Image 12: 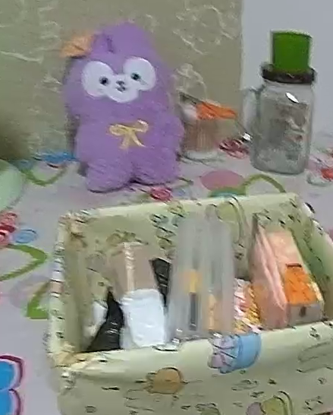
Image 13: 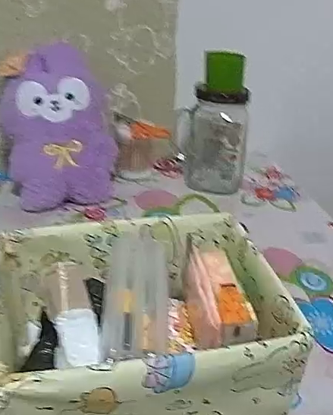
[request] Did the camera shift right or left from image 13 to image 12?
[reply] left
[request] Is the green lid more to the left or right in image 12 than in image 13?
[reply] right
